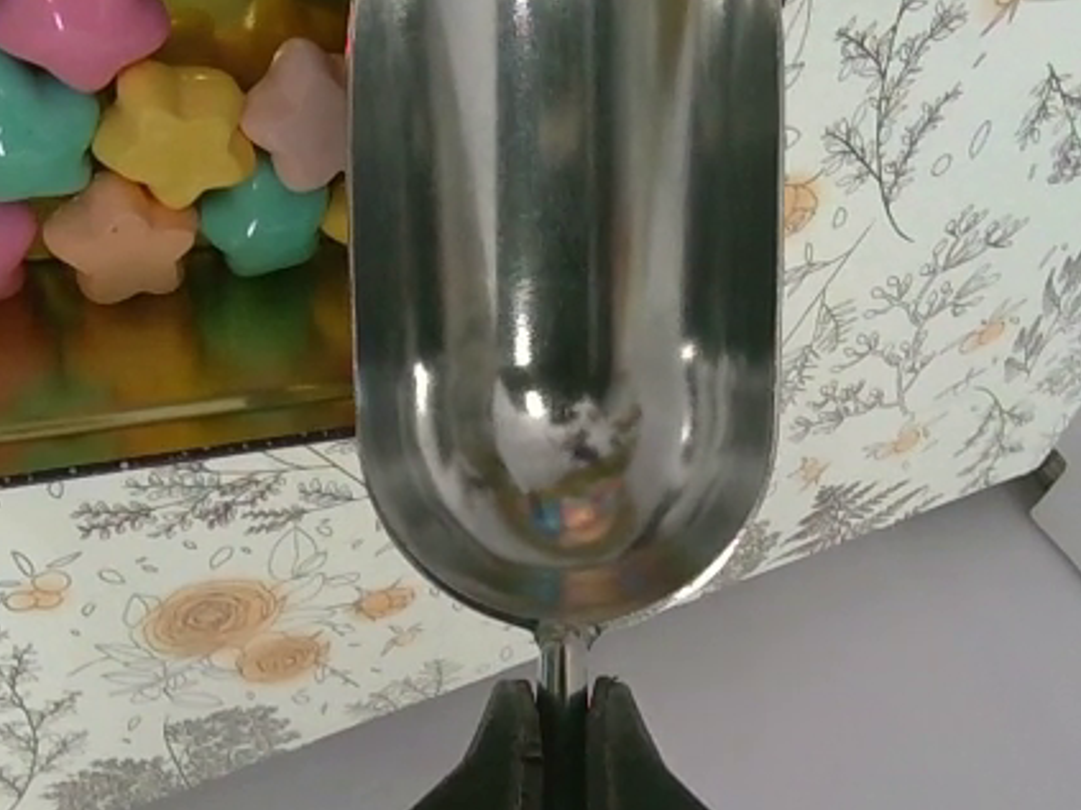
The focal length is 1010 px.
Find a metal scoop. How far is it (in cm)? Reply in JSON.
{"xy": [568, 80], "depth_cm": 12.2}
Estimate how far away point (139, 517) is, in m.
0.238
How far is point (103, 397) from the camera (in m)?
0.163
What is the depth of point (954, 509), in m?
0.507
